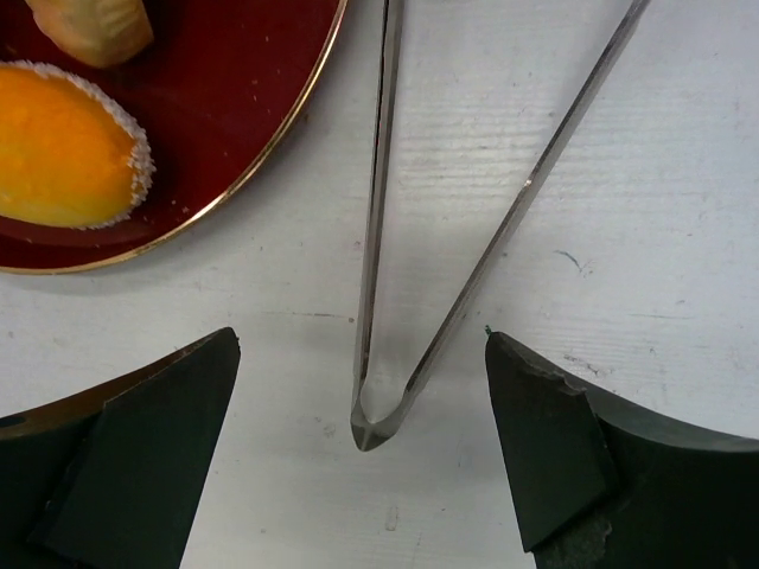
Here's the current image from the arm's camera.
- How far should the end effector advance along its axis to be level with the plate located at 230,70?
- Approx. 11.9 cm
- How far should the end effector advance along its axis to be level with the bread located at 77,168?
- Approx. 5.6 cm
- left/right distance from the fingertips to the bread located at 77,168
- Left by 10.2 cm
